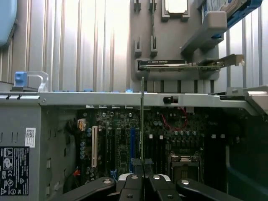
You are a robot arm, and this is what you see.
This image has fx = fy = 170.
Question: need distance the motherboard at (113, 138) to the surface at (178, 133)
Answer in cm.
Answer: 14.1

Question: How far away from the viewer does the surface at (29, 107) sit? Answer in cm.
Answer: 21.7

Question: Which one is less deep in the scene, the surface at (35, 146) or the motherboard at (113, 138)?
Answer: surface at (35, 146)

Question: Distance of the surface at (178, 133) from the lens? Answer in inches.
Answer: 14.1

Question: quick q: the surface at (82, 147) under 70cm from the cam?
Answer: Yes.

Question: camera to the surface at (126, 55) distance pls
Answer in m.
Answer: 0.387

